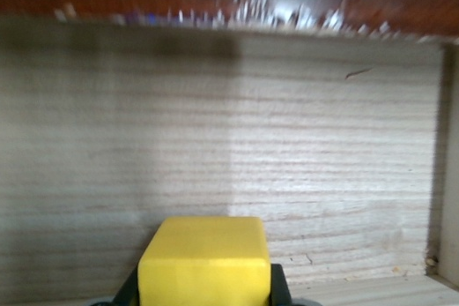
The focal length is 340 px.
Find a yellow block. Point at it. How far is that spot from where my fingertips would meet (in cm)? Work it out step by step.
Where the fingertips would meet: at (211, 282), depth ≈ 16.4 cm
Yellow block: at (205, 266), depth ≈ 12.4 cm
Ahead = object depth - fingertip depth = 12.4 - 16.4 = -4.0 cm
Right of the fingertips ≈ 0.1 cm
Down from the fingertips ≈ -2.0 cm
Straight-line distance = √(ahead² + right² + down²) = √((-4.0)² + 0.1² + (-2.0)²) = 4.5 cm
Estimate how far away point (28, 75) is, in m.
0.181
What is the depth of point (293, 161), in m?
0.208
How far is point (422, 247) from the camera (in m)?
0.224
